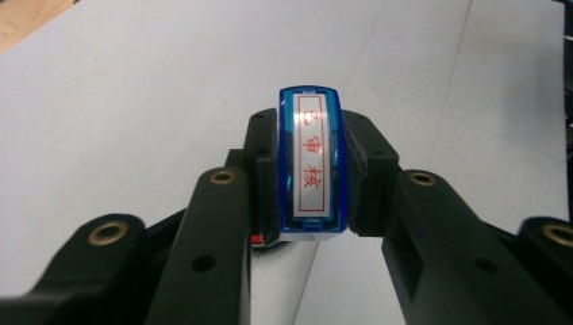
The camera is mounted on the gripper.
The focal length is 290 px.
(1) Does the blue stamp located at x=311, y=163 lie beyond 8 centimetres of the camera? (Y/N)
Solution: Y
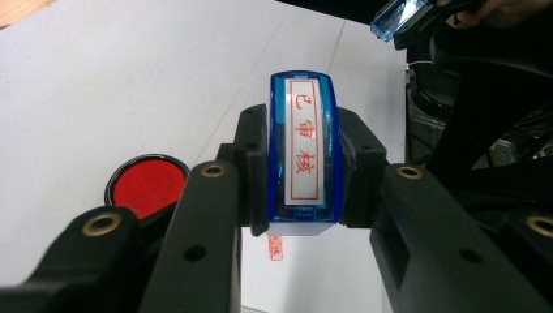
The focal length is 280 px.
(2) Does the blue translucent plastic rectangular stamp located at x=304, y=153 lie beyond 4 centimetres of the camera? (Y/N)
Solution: Y
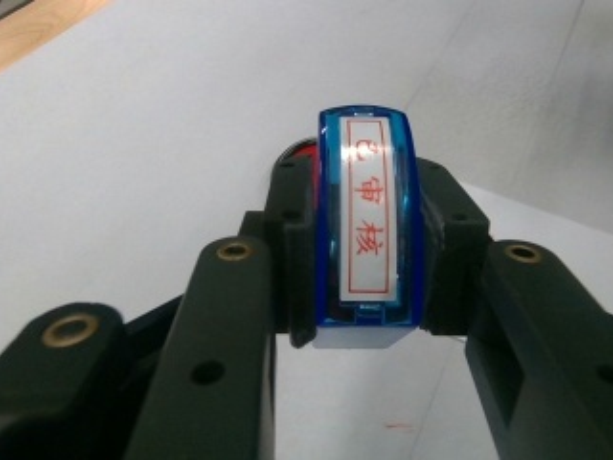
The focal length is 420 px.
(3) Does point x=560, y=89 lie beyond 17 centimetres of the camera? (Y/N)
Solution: Y
